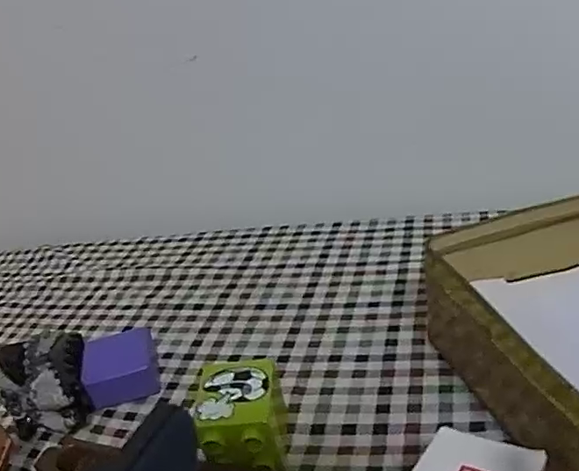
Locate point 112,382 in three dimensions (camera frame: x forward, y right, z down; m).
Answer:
(0.243, -0.087, 0.068)

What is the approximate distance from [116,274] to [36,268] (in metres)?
0.092

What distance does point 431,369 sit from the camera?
23.8cm

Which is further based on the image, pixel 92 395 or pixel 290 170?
pixel 290 170

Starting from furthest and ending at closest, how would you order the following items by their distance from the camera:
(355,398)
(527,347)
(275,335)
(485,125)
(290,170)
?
(290,170), (485,125), (275,335), (355,398), (527,347)

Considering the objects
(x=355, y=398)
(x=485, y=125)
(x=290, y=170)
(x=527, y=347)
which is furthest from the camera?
(x=290, y=170)

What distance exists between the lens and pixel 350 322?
283 mm

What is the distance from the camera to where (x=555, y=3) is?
1.025 feet

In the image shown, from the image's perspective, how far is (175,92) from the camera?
0.393 metres

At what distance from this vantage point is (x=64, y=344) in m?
0.259

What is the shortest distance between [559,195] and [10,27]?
474 mm

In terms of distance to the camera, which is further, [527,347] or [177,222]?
[177,222]

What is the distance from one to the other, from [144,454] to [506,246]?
222mm

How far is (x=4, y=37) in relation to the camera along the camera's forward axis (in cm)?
39.8

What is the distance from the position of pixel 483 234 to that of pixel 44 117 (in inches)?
14.37

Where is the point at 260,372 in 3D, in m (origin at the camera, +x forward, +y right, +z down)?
(0.211, -0.013, 0.054)

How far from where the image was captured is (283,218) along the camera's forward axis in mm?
420

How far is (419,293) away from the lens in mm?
297

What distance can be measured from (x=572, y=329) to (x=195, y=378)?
0.616ft

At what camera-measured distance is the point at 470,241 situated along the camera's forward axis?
0.823ft

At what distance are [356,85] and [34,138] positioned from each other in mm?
279

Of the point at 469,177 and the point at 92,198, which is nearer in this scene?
the point at 469,177

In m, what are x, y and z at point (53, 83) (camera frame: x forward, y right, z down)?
(0.407, -0.202, -0.124)
